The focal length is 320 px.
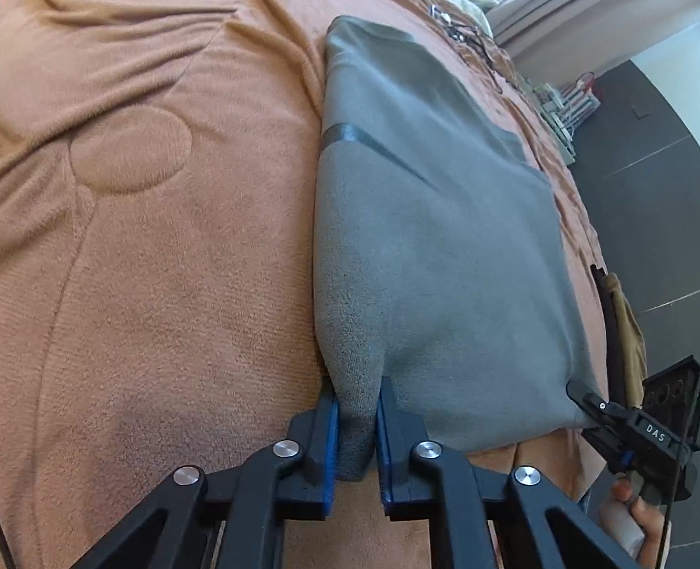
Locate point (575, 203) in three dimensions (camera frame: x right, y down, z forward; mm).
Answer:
(481, -179, 551)

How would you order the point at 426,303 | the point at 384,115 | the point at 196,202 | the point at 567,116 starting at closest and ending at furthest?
the point at 196,202, the point at 426,303, the point at 384,115, the point at 567,116

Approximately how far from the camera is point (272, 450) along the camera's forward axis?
0.072m

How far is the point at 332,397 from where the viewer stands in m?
0.100

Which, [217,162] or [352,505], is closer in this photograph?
[352,505]

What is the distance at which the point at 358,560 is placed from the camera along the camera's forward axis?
95 mm

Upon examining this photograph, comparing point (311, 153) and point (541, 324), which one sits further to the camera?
point (541, 324)

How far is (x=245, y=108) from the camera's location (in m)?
0.145

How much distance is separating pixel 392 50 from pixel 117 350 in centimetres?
29.7

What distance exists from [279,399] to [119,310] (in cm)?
6.3

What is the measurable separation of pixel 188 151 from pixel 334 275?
0.084 metres

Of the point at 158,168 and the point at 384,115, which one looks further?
the point at 384,115

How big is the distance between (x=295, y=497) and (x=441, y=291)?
12.4cm

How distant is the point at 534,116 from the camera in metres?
0.697

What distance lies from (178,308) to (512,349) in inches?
7.14

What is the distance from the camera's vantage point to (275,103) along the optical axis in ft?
0.522

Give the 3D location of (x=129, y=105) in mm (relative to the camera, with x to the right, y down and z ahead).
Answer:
(-102, -84, 106)

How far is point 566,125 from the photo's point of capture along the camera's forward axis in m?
1.240

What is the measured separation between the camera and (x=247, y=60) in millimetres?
160

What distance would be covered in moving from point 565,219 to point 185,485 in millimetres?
548

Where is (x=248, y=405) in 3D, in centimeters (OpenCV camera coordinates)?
(-3.4, 4.0, 10.0)

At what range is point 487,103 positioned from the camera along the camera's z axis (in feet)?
1.470

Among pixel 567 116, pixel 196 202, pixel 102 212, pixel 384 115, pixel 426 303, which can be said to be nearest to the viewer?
pixel 102 212
